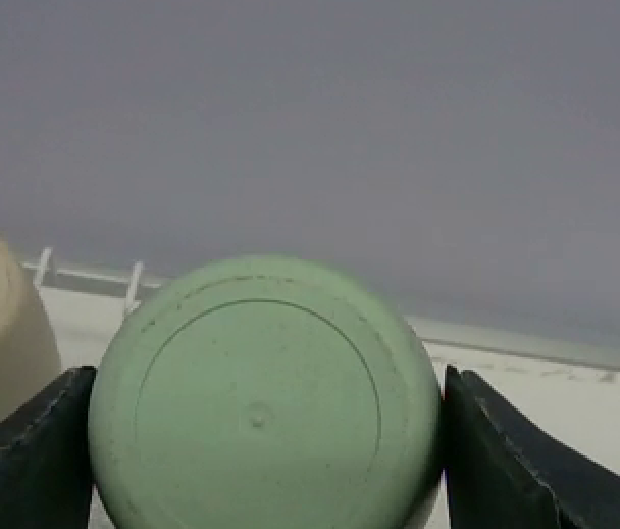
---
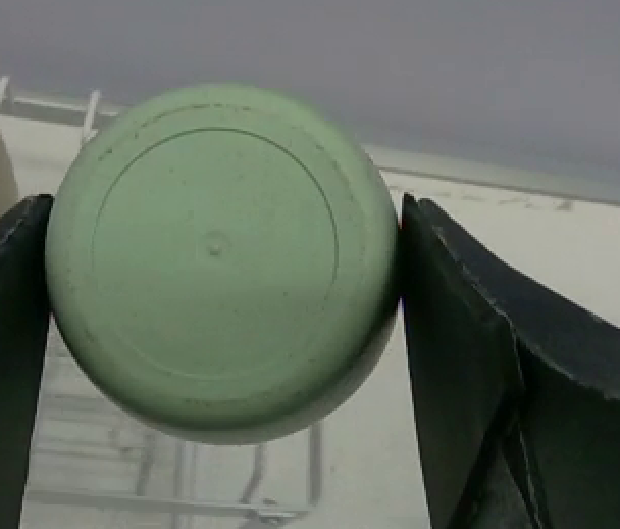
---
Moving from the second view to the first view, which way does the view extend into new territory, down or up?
up

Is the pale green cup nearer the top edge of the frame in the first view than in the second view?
no

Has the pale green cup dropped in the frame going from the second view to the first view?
yes

